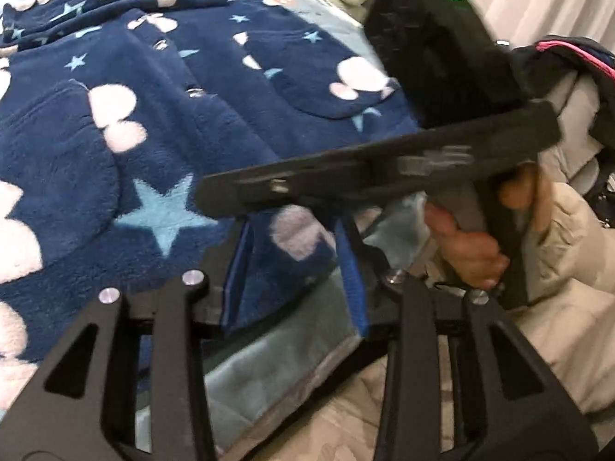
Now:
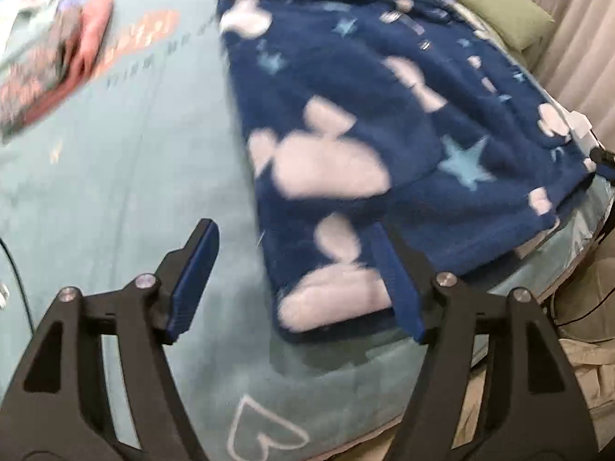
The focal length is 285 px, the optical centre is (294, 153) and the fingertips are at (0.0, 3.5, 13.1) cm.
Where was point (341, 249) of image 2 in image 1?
[5, 342]
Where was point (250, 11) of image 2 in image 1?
out of view
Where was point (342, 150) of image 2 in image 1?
[2, 234]
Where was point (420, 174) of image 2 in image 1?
[81, 241]
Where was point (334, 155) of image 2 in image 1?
out of view
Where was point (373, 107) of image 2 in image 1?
[48, 170]
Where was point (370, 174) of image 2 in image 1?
[22, 256]
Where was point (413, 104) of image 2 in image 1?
[97, 149]
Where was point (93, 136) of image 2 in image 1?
out of view
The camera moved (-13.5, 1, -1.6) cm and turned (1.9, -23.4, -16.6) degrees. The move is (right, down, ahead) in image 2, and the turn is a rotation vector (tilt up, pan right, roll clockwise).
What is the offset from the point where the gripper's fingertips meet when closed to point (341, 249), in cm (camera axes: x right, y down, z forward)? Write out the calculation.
Same point in image 1: (5, 342)
Lens distortion: too large to triangulate
Estimated depth ≈ 12.1 cm
Right of the camera ≈ 2.1 cm
Down from the camera ≈ 4.3 cm
Offset = (right, down, depth) − fingertips = (2.1, 4.3, 12.1) − (0.0, 3.5, 13.1) = (2.1, 0.8, -1.0) cm
Would closing now pinch that exact spot? maybe
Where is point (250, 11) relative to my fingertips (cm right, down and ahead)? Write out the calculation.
Same point in image 1: out of view, so can't triangulate
Estimated depth ≈ 28.0 cm
Right of the camera ≈ -4.8 cm
Down from the camera ≈ -15.4 cm
Offset = (right, down, depth) − fingertips = (-4.8, -15.4, 28.0) − (0.0, 3.5, 13.1) = (-4.8, -18.9, 14.9) cm
Would closing now pinch that exact spot? no
